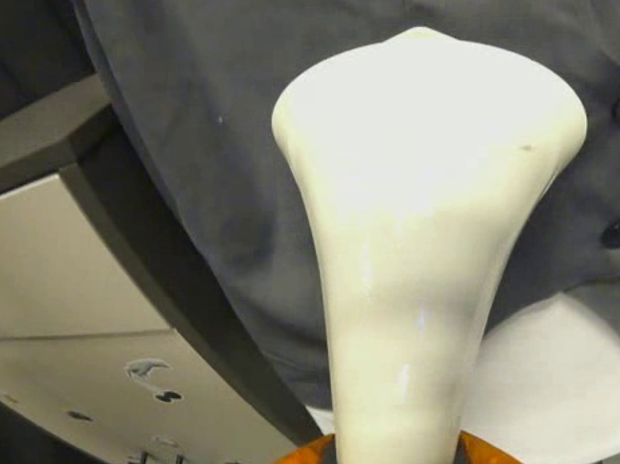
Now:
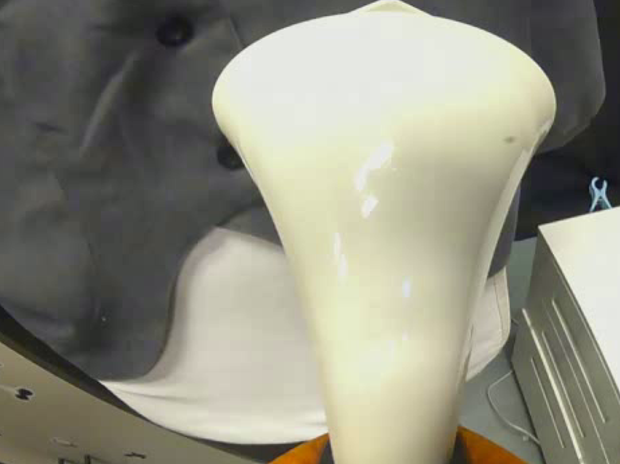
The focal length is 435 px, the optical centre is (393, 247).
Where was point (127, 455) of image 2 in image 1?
[227, 463]
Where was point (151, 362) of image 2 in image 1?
hidden
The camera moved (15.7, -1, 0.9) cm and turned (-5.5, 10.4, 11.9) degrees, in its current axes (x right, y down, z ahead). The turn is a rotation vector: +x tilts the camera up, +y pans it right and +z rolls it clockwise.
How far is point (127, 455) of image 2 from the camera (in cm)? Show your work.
Same point in image 1: (227, 463)
Lens distortion: too large to triangulate
Depth by eye ~ 51.4 cm
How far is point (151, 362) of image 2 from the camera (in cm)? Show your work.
Same point in image 1: hidden, so can't triangulate
Depth by eye ~ 27.3 cm
